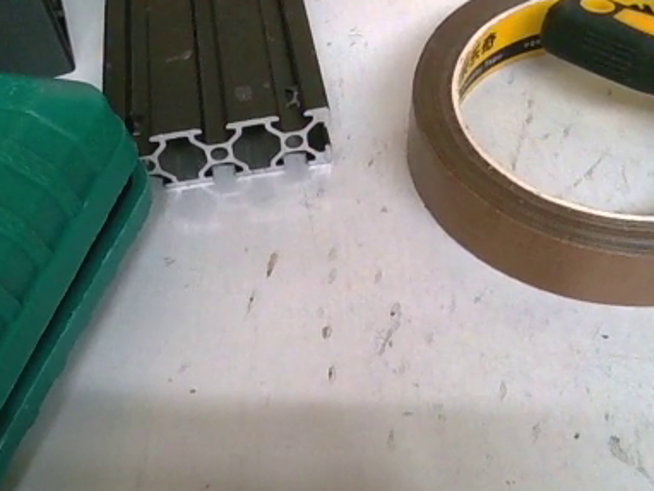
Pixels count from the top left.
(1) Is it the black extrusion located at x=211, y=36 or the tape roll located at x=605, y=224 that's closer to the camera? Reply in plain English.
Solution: the tape roll
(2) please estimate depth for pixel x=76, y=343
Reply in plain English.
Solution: It's about 6.2 inches away.
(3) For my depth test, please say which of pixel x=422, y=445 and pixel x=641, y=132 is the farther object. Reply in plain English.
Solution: Pixel x=641, y=132 is further.
